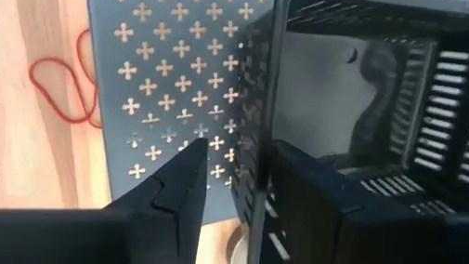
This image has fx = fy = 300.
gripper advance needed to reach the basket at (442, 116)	6.3 centimeters
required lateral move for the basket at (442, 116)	right
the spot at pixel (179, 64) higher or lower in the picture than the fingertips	higher
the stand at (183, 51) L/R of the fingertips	left
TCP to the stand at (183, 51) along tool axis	3.6 centimeters
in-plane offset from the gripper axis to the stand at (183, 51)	2.5 centimeters left / 2.8 centimeters up
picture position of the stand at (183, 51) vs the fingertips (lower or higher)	higher
